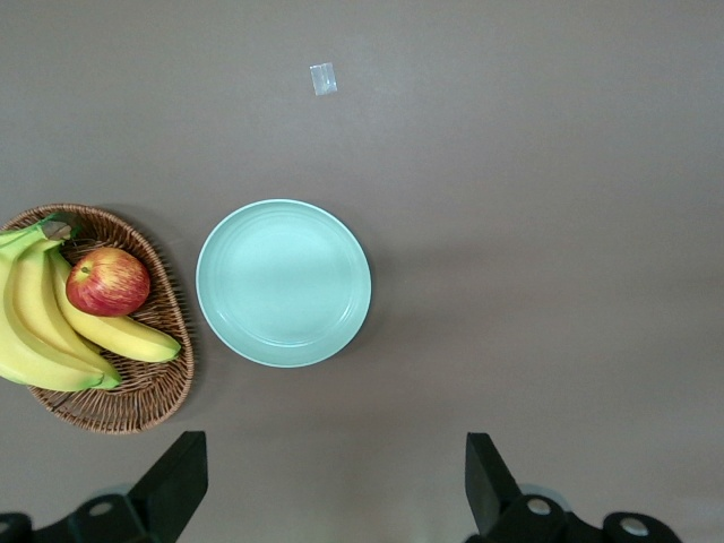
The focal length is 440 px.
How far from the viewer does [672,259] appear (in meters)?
0.518

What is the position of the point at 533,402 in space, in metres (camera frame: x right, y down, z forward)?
(0.216, 0.162, 0.561)

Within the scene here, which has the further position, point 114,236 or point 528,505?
point 114,236

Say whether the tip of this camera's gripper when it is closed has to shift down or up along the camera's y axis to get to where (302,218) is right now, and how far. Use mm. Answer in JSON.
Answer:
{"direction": "up", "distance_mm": 128}

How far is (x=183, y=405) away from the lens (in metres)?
0.560

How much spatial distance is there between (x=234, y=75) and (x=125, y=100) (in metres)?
0.124

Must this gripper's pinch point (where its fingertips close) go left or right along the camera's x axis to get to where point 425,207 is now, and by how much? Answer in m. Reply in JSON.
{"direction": "right", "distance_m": 0.079}

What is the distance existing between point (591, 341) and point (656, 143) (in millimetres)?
240

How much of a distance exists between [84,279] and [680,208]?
2.170 ft

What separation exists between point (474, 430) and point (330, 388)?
19.6cm

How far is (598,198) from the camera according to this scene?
500 mm

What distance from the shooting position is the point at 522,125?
481 mm

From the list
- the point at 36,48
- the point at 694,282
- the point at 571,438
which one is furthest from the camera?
the point at 571,438

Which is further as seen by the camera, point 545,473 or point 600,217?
point 545,473

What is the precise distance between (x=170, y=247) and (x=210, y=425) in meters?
0.237

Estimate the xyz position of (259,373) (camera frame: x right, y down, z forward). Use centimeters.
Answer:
(-13.3, 12.3, 55.1)

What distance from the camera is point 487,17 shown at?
45.4cm

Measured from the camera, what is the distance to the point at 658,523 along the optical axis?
3.72 inches

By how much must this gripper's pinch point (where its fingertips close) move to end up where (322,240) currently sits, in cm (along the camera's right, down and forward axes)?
(-3.9, -10.4, 34.2)

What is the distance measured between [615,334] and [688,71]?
0.303 m

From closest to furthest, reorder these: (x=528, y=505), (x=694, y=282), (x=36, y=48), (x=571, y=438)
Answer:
(x=528, y=505) < (x=36, y=48) < (x=694, y=282) < (x=571, y=438)

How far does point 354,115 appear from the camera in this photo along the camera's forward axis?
1.567ft

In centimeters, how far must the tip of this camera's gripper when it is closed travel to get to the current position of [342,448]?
44.5

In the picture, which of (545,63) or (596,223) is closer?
(545,63)

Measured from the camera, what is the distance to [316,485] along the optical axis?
0.591 m

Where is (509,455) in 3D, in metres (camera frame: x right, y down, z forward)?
(0.191, 0.237, 0.579)

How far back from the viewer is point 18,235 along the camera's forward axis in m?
0.420
